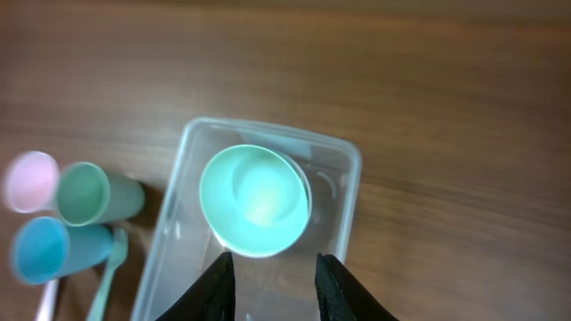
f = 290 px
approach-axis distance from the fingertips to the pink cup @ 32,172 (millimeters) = 252
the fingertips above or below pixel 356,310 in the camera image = above
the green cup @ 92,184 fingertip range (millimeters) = 376
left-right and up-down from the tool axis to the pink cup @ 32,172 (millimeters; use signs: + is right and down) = (-322, 96)
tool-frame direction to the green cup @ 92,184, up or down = down
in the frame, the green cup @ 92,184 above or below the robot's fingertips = above
